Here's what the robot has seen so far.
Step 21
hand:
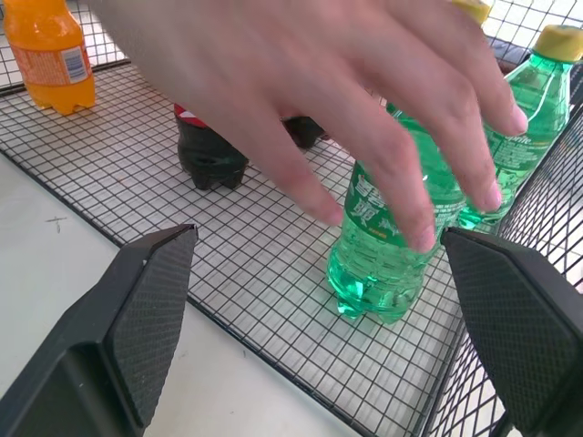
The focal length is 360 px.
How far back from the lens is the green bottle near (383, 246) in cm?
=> 19.5
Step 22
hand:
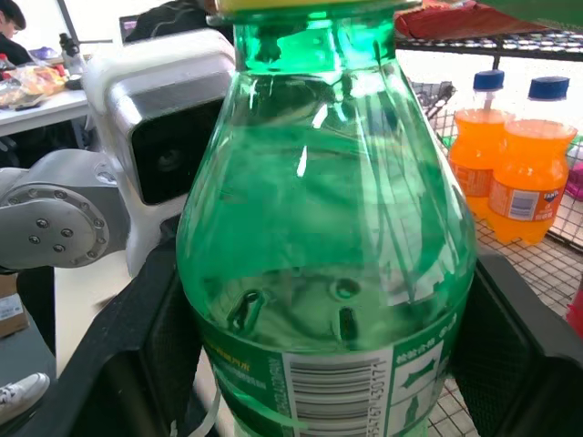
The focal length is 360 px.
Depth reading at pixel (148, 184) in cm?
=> 10.8
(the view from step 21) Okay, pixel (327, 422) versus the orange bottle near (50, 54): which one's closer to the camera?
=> pixel (327, 422)
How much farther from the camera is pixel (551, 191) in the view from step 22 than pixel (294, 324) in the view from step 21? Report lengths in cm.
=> 9.3
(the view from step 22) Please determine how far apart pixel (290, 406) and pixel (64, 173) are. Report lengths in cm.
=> 18.2
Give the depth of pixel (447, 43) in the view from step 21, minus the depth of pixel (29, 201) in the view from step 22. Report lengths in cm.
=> -5.6
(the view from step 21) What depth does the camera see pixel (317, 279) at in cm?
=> 26.9
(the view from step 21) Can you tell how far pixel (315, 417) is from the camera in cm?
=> 19.8
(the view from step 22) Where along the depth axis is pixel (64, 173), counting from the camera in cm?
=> 18.9
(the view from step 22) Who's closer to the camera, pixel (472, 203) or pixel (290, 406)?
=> pixel (290, 406)
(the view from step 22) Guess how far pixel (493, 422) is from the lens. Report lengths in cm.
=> 6.5
